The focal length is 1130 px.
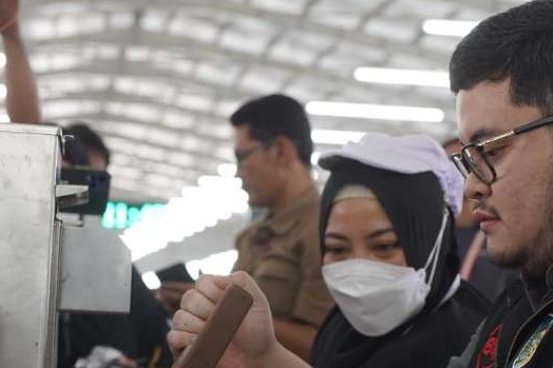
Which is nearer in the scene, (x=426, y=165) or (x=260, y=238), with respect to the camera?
(x=426, y=165)

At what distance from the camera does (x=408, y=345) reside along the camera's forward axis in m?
2.12

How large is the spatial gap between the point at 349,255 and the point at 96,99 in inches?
764

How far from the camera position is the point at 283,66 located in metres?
16.8

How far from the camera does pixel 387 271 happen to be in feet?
7.13

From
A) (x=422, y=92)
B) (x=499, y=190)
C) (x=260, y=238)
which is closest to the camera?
(x=499, y=190)

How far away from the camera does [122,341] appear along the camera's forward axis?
11.9 ft

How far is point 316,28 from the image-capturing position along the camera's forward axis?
47.9 ft

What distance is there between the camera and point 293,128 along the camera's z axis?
12.0ft

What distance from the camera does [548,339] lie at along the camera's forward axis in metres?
1.24

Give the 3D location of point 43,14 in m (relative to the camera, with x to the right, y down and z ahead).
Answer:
(-3.08, -2.24, 15.03)

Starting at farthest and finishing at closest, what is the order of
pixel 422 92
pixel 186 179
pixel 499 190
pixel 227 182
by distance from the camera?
pixel 186 179
pixel 227 182
pixel 422 92
pixel 499 190

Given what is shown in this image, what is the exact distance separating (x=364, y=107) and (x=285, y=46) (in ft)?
8.66

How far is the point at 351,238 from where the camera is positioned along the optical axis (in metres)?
2.25

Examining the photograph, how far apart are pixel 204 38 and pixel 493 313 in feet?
52.9

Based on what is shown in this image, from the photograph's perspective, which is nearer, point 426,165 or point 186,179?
point 426,165

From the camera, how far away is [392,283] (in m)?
2.16

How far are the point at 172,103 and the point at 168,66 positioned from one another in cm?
184

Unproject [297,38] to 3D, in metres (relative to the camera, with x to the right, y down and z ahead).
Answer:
(0.29, -2.08, 16.31)

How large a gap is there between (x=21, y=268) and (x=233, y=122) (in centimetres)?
247

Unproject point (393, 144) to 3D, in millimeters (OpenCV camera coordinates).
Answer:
(236, -78, 2294)

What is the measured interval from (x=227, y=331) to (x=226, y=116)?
19116 millimetres
